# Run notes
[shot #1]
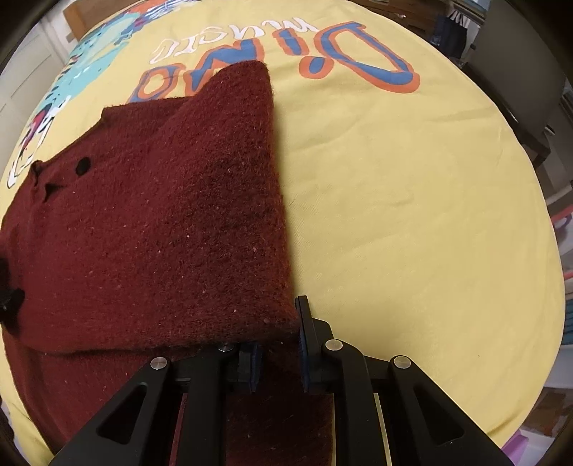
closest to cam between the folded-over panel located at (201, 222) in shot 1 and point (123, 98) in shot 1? The folded-over panel located at (201, 222) in shot 1
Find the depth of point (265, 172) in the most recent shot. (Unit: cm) 11.4 centimetres
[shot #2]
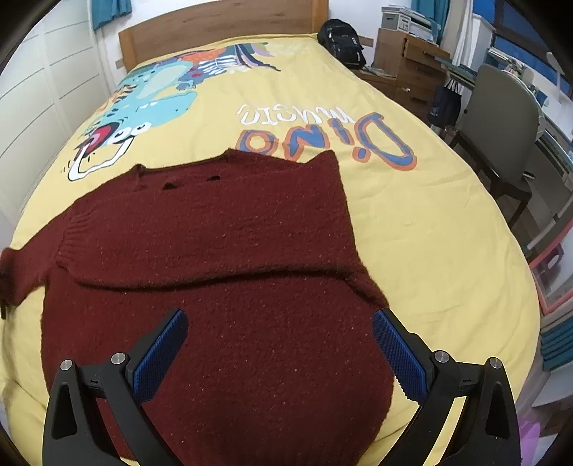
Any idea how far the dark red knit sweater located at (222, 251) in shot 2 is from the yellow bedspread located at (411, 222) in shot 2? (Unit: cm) 26.1 centimetres
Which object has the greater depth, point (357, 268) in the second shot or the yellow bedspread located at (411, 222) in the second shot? The yellow bedspread located at (411, 222) in the second shot
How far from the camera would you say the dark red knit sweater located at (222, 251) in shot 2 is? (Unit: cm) 24.3 centimetres
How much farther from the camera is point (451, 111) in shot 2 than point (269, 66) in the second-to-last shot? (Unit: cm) 91.6 centimetres
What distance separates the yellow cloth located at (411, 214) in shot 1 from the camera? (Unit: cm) 13.1 centimetres
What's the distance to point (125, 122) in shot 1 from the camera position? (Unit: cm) 14.3 centimetres
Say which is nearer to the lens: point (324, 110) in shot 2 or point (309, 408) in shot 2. Point (309, 408) in shot 2
